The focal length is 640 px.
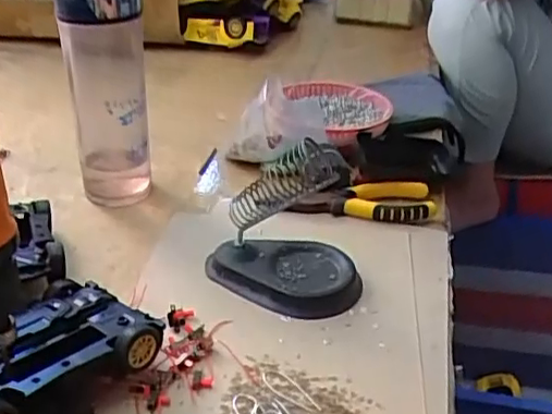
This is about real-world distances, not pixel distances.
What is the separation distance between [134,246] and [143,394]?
17.0 centimetres

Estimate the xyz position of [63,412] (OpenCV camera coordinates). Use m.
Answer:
(-0.119, 0.115, 0.363)

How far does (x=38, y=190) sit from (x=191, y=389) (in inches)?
12.30

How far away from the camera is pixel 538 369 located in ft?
4.474

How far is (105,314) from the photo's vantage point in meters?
0.409

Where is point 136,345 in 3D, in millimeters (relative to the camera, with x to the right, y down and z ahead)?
(-84, 83, 388)

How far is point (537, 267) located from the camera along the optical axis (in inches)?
49.17

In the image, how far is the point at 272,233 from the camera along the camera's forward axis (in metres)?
0.528

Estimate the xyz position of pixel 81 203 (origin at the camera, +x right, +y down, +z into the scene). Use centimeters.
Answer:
(-17.8, -0.3, 59.0)

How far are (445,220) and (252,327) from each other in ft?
0.761

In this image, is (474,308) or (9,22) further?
(474,308)

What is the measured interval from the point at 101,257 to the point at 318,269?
0.176 meters

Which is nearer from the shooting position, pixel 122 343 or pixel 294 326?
pixel 122 343

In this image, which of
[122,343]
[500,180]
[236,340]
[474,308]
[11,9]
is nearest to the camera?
[122,343]

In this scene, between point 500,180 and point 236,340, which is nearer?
point 236,340

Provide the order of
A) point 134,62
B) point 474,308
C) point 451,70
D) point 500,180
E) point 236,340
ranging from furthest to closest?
point 474,308 > point 500,180 > point 451,70 > point 134,62 > point 236,340

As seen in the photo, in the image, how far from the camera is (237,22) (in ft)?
3.133

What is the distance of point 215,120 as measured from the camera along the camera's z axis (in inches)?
30.65

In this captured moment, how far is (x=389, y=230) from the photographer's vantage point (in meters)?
0.567

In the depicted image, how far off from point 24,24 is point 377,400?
876mm

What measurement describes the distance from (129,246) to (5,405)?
0.220 meters

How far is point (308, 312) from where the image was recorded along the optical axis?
1.512 ft

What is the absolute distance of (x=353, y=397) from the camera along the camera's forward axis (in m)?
0.398
